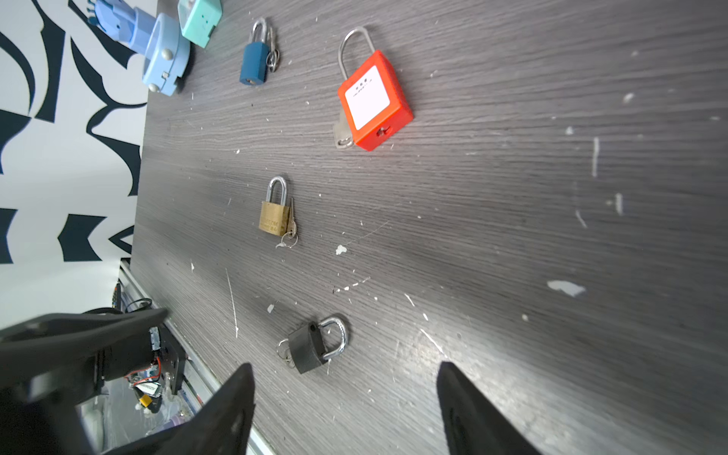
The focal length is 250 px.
**Question:** How far are the tips of the gripper jaws from the red padlock at (377,111), in centimetres?
**Answer:** 14.2

**Question:** how far in front of the tool tip is the black padlock at (309,356), along the approach
[centimetres]
**Answer:** 7.7

**Question:** For alignment with the brass padlock at (274,212), would you move the gripper left or right?
**Answer:** left

**Question:** What's the spacing between the jaw tips and the blue padlock at (261,55), in centimetres?
**Answer:** 29.4

**Question:** How far in front of the tool tip does the brass padlock at (274,212) sit along the gripper's pointing direction, ignoring sideways offset, in centimetres?
**Answer:** 16.2

**Question:** How big is the sideways gap from the hand to the black padlock at (309,356), and which way, in centimetres?
**Answer:** left: 2.9

